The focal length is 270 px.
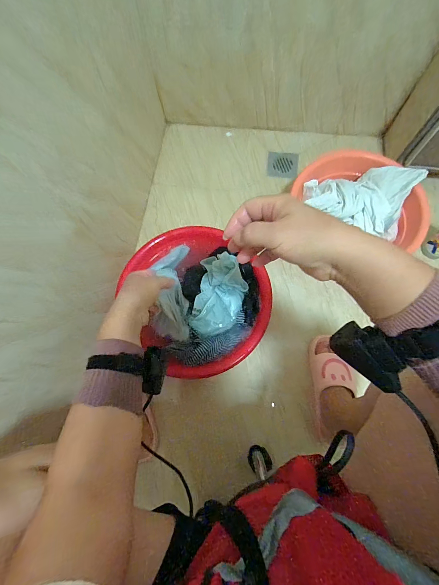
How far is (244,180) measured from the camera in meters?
0.870

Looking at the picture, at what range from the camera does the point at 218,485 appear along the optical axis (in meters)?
0.621

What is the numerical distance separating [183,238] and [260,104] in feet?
1.687

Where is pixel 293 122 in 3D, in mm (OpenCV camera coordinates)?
(241, -557, 894)

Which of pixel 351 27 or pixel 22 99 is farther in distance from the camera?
pixel 351 27

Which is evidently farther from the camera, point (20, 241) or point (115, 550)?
point (20, 241)

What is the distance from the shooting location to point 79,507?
0.921ft

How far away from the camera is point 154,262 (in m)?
0.693

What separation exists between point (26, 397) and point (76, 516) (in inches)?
9.65

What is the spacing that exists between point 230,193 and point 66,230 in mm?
513

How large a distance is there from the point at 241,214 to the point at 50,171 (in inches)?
14.33

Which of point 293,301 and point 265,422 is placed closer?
point 265,422

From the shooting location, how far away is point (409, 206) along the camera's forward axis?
713mm

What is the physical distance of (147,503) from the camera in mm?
565

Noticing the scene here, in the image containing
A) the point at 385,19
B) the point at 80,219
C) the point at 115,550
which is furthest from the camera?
the point at 385,19

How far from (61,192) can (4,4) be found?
0.237m

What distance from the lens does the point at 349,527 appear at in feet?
0.869

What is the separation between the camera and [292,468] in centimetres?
36.5

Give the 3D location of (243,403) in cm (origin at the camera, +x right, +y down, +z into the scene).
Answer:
(6.0, 28.4, 69.8)

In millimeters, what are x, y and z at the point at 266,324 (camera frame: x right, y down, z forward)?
(109, 74, 641)

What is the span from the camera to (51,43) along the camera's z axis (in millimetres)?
429

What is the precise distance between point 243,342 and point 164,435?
29.5 centimetres

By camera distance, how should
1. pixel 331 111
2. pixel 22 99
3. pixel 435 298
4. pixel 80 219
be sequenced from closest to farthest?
pixel 435 298 → pixel 22 99 → pixel 80 219 → pixel 331 111
